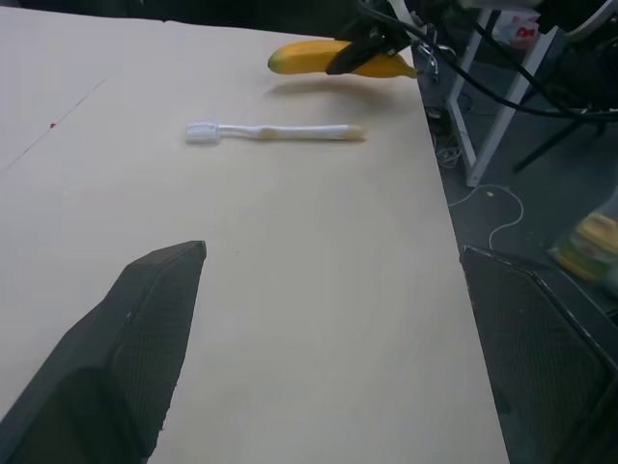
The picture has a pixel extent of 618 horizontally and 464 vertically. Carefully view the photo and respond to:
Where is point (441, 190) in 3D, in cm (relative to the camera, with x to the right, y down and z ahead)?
(12.4, -4.0, 35.5)

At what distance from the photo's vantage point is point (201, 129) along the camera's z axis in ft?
1.302

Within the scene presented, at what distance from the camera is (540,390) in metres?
0.069

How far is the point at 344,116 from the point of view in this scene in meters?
0.434

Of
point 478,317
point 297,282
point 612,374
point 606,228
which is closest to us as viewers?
point 612,374

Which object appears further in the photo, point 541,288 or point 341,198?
point 341,198

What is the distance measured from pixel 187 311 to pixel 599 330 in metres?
0.080

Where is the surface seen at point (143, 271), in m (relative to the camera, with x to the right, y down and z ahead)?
(-0.033, 0.007, 0.075)

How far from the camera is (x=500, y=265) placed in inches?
3.21

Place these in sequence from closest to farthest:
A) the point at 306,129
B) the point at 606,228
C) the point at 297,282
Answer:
the point at 297,282, the point at 306,129, the point at 606,228

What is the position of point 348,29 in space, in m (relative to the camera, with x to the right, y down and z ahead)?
(0.044, -0.230, 0.426)

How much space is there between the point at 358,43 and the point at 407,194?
0.619ft

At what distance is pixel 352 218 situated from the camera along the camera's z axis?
0.322 meters

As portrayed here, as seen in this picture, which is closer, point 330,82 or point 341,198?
point 341,198

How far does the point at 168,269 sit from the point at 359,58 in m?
0.408

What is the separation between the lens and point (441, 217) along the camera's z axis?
1.082 feet

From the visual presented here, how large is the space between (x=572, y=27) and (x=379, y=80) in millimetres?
216

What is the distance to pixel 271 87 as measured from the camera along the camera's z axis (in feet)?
1.577

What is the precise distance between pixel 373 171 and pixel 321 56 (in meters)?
0.169

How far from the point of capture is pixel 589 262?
118.7 cm

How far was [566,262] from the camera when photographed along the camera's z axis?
125.0 cm

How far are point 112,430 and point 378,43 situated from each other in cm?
43.0

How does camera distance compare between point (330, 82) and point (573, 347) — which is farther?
point (330, 82)
